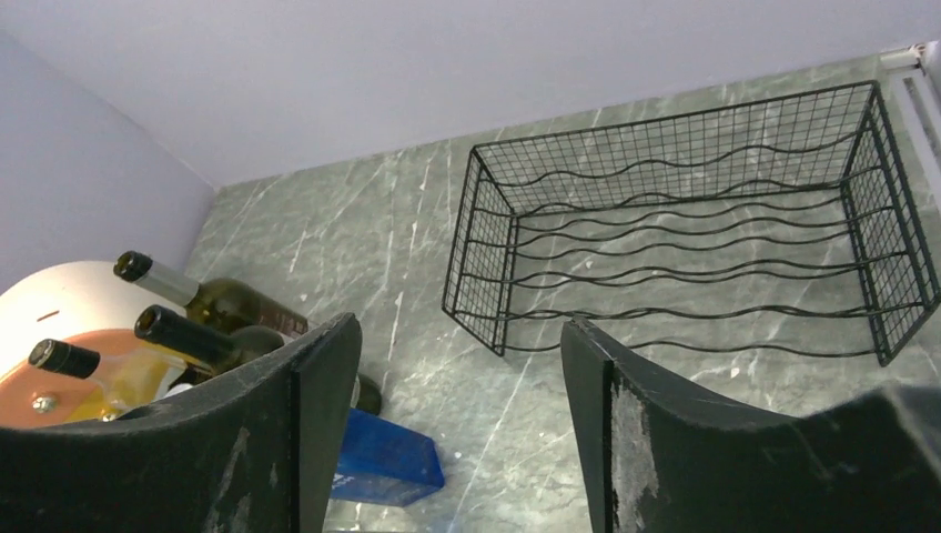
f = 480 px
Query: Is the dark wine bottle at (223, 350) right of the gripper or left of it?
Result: left
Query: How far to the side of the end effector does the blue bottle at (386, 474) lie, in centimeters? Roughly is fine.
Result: left 8
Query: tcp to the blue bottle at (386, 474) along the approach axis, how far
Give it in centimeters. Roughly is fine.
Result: 5
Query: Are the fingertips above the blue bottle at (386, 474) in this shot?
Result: Yep
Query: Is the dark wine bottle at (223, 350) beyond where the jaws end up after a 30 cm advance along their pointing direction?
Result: Nope
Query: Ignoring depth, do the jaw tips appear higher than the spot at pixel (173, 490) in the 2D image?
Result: Yep
